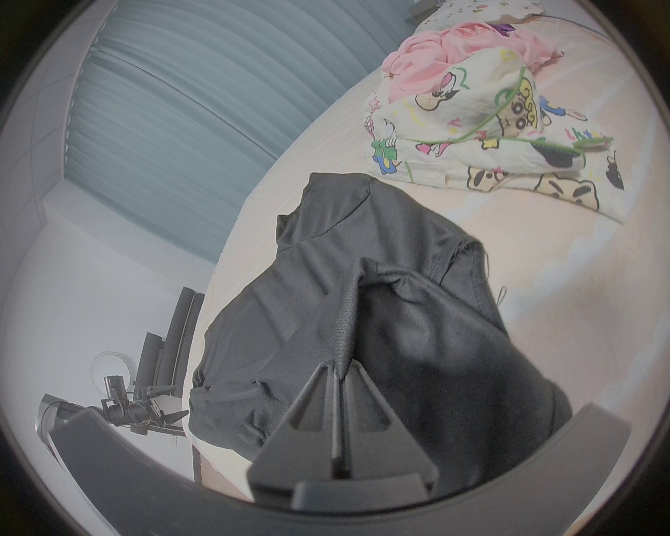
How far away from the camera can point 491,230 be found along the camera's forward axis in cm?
9.6

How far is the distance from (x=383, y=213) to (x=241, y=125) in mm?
1592

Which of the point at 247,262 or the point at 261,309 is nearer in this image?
the point at 261,309

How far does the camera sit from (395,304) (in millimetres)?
113

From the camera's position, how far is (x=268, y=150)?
4.165 feet

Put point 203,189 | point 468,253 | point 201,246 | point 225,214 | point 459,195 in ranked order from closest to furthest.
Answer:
point 468,253
point 459,195
point 203,189
point 225,214
point 201,246

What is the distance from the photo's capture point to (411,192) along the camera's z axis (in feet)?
0.518

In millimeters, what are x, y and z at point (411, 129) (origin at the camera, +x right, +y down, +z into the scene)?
(71, -127, 134)

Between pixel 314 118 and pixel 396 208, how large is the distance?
1.470 meters

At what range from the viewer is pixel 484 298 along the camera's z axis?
3.23 inches

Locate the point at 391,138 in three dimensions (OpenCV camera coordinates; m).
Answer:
(0.056, -0.128, 0.150)

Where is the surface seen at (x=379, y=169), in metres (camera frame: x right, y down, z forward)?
(0.051, -0.113, 0.187)

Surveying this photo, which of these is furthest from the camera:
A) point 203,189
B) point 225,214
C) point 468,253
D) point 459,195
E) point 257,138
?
point 225,214

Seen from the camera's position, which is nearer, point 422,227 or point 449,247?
point 449,247

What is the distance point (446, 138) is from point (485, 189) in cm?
5.3

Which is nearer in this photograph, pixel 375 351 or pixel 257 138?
pixel 375 351

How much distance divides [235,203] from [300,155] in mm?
1357

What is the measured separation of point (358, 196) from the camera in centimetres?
20.2

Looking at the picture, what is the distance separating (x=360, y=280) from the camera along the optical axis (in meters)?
0.122

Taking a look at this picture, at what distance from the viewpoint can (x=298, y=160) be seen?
1.863ft

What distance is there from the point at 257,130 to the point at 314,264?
152.9cm

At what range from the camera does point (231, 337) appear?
300 millimetres

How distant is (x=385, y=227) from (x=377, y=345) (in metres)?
0.097
